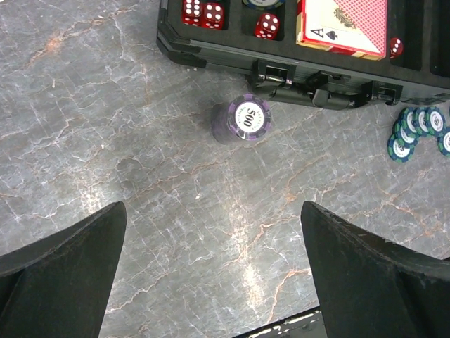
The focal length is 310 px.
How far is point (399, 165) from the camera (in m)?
0.383
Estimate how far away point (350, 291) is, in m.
0.094
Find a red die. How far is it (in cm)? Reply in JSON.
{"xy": [267, 26], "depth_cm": 27.1}
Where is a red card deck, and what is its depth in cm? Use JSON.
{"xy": [342, 24], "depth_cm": 27.5}
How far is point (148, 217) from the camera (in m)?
0.306
